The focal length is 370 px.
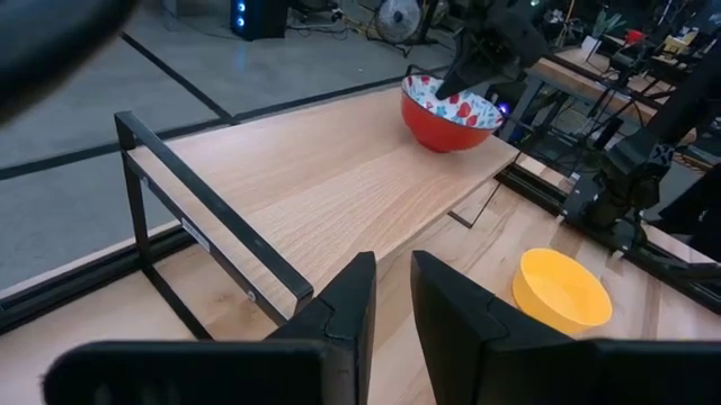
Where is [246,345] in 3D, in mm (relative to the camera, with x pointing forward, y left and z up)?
(35, 11, -14)

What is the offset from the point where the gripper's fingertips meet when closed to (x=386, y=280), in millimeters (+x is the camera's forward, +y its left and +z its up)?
(342, -20, -73)

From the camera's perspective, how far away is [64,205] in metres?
1.472

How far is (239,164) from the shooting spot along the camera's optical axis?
0.307 m

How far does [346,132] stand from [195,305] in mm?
236

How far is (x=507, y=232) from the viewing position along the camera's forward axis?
59.8 cm

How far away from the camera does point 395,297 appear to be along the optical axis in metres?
0.437

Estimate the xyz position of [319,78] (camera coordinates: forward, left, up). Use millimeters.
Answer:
(3088, 367, 1085)

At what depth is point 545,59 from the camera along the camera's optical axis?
1.882m

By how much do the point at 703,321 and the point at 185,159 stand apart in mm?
750

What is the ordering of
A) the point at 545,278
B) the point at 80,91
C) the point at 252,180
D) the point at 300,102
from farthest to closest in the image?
the point at 300,102 > the point at 80,91 > the point at 545,278 > the point at 252,180

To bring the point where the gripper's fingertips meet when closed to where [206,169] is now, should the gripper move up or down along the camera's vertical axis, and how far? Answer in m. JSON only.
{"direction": "up", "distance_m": 0.049}

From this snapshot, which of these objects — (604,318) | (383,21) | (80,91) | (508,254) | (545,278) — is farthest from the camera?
(383,21)

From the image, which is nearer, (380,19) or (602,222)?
(602,222)

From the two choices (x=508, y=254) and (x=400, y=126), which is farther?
(x=508, y=254)

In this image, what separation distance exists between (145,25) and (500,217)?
3.458 m

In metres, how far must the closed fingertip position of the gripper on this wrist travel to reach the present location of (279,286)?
0.136

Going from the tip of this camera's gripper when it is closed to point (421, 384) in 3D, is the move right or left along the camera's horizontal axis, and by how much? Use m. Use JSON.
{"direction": "right", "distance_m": 0.049}

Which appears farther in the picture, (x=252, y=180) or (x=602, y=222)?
(x=602, y=222)

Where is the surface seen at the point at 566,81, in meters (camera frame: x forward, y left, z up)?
(1.711, -0.962, 0.589)

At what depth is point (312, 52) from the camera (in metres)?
3.509

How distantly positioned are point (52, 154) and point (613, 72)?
2.720m

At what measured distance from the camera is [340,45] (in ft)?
12.833

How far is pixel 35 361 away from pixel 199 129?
2.023 m

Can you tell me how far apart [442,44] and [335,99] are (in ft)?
9.333

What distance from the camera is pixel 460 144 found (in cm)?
38.5

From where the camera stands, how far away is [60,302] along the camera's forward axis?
32.4 cm
